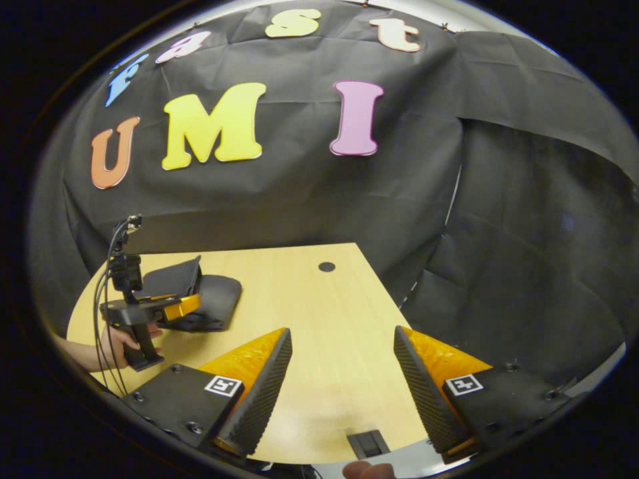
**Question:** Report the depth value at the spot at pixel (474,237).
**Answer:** 72.7cm

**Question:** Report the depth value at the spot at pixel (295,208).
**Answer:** 75.3cm

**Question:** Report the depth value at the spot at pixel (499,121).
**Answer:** 44.2cm

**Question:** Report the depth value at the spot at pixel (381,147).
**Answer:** 68.0cm

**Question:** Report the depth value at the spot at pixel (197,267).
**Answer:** 53.0cm

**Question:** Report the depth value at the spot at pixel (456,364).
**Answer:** 7.5cm

